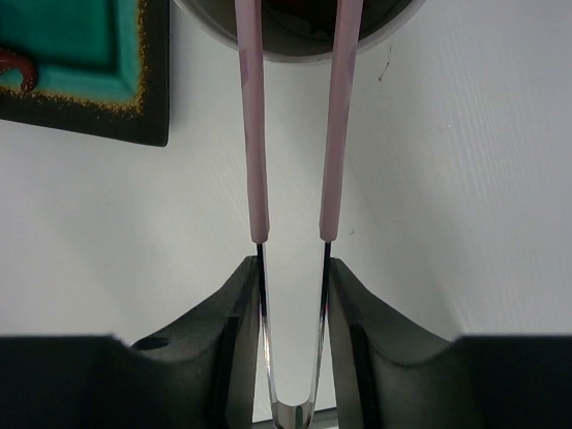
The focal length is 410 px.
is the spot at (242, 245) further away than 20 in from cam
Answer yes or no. No
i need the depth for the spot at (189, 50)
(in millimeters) 287 mm
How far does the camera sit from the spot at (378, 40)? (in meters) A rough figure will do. 0.14 m
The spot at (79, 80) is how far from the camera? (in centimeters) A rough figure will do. 30 cm
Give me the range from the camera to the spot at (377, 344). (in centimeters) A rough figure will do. 7 cm
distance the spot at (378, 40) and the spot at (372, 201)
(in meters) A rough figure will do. 0.19 m
